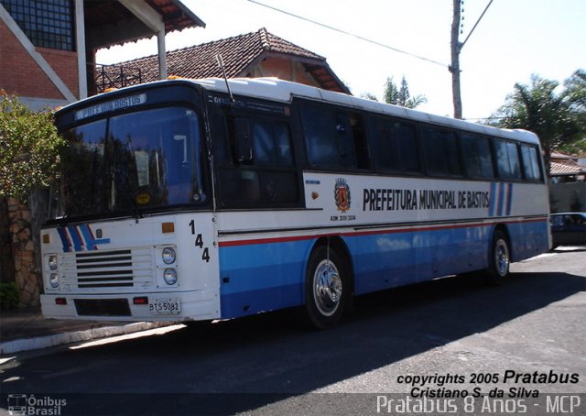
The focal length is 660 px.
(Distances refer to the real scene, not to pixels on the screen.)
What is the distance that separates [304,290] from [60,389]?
330 centimetres

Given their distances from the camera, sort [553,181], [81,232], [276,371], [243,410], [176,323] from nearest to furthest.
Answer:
[243,410] → [276,371] → [81,232] → [176,323] → [553,181]

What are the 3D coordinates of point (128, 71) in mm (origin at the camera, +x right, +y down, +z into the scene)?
(-5683, -4734, 22672)

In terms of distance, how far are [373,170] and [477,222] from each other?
403cm

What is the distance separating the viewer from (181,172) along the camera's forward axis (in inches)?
284

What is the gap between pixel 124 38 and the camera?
61.4 ft

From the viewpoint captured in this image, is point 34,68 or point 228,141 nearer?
point 228,141

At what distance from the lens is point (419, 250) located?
36.4 ft

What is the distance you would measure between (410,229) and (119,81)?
40.6 ft

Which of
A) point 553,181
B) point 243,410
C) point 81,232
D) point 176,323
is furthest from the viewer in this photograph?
point 553,181

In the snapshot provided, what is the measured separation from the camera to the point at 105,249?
7562 millimetres

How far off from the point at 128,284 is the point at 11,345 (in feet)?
6.93

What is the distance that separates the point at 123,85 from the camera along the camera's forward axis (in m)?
17.8

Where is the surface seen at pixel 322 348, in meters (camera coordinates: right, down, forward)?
(0.35, 1.63, 7.62)

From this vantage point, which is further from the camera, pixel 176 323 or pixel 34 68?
pixel 34 68

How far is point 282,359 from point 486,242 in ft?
25.0

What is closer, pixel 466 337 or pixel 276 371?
pixel 276 371

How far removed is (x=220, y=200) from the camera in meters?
7.29

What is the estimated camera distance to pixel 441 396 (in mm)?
5738

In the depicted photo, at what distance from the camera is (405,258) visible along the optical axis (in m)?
10.7

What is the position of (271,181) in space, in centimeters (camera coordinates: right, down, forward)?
(-27, -32, 816)

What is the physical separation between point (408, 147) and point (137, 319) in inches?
231

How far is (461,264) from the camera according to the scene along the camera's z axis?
12.4m
